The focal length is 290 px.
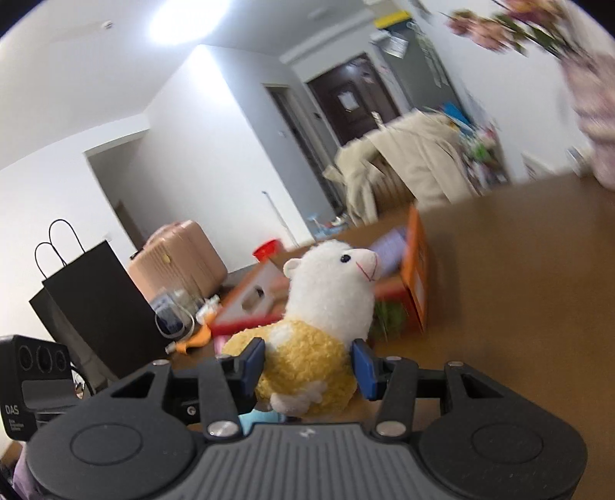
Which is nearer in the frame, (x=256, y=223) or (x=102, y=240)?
(x=102, y=240)

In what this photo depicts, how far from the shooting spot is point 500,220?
15.32 inches

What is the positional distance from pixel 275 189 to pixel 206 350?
2.62m

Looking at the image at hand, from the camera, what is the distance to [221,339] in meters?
0.40

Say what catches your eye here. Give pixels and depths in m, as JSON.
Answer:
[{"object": "brown table", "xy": [519, 292], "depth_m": 0.255}, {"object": "black paper bag", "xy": [96, 304], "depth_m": 0.515}]

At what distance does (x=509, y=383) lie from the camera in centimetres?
18.2

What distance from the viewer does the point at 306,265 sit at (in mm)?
163

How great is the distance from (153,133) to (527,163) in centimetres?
386.8

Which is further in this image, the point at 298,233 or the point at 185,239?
the point at 298,233

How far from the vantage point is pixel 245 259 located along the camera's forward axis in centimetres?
360.1

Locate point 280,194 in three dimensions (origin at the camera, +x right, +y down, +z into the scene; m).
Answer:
(-0.306, -0.880, 2.930)

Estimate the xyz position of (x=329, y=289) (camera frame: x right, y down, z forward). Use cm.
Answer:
(1.1, 0.6, 15.0)

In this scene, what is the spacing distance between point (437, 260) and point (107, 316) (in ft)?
2.23

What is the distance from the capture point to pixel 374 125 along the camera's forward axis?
4085mm

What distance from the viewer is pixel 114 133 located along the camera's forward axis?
2532mm

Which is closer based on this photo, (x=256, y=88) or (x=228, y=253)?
(x=256, y=88)

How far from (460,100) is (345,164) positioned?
2010 millimetres

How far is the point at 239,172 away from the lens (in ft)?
9.60
